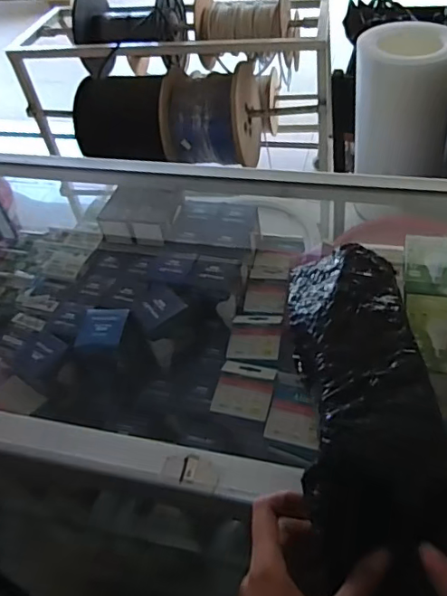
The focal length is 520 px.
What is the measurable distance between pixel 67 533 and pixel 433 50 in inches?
53.59

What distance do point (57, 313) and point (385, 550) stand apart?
44.7 cm

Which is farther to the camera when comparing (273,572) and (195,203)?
(195,203)

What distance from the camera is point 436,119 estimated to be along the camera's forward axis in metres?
0.95

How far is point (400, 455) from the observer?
0.34m

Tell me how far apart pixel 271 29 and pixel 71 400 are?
1.34 metres

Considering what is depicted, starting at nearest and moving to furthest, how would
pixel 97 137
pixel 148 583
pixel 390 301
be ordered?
pixel 390 301
pixel 148 583
pixel 97 137

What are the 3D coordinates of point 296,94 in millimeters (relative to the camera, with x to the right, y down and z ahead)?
(327, -915, 2172)

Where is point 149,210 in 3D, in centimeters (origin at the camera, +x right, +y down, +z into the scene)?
(-9.4, -12.0, 67.7)

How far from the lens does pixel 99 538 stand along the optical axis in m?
1.39

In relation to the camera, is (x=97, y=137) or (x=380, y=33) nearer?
(x=380, y=33)

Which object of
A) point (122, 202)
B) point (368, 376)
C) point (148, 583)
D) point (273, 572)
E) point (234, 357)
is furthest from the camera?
point (148, 583)

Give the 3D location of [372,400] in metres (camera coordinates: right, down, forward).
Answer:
(0.101, 0.064, 0.358)

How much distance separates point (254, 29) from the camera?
1.56 metres

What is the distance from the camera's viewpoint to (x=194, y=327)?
0.64 m

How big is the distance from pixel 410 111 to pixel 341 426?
85.4 centimetres

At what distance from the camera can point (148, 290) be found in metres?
0.65

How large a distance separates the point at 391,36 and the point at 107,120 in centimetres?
95.8

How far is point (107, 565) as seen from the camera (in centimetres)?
138.0

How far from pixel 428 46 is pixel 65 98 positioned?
4.223ft

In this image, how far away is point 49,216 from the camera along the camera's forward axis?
884 millimetres

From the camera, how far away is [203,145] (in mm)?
1577

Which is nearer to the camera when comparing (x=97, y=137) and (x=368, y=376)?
(x=368, y=376)
